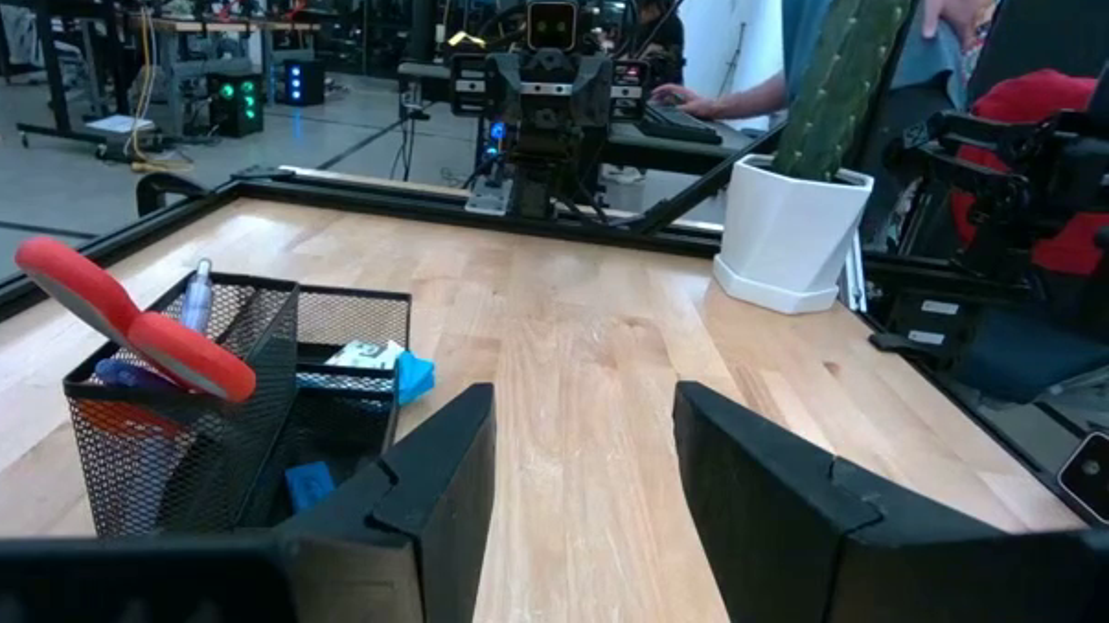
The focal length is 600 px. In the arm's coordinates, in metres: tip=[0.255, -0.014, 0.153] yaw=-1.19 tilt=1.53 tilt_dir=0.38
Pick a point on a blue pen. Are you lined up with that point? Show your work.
Blue pen: at (199, 291)
Spot straight below the gripper: below the picture
Gap right in the picture ≈ -0.147 m
Gap up in the picture ≈ 0.144 m
Picture right, in the arm's axes = (cos(yaw), sin(yaw)) = (cos(-1.19), sin(-1.19)) = (0.372, -0.928)
Picture up, in the arm's axes = (-sin(yaw), cos(yaw)) = (0.928, 0.372)
Move = gap right × picture right + gap up × picture up = -0.147 × (0.372, -0.928) + 0.144 × (0.928, 0.372) = (0.079, 0.190) m
Goal = tip + move = (0.255, -0.014) + (0.079, 0.190) = (0.334, 0.176) m
Distance to move = √(0.079² + 0.190²) = 0.206 m
Lined up (within 0.02 m)? 0.206 ≥ 0.02, so no
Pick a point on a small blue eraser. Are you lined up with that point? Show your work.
Small blue eraser: at (309, 478)
Spot straight below the gripper: below the picture
Gap right in the picture ≈ -0.101 m
Gap up in the picture ≈ 0.147 m
Picture right, in the arm's axes = (cos(yaw), sin(yaw)) = (cos(-1.19), sin(-1.19)) = (0.372, -0.928)
Picture up, in the arm's axes = (-sin(yaw), cos(yaw)) = (0.928, 0.372)
Move = gap right × picture right + gap up × picture up = -0.101 × (0.372, -0.928) + 0.147 × (0.928, 0.372) = (0.099, 0.148) m
Goal = tip + move = (0.255, -0.014) + (0.099, 0.148) = (0.354, 0.134) m
Distance to move = √(0.099² + 0.148²) = 0.178 m
Lined up (within 0.02 m)? 0.178 ≥ 0.02, so no
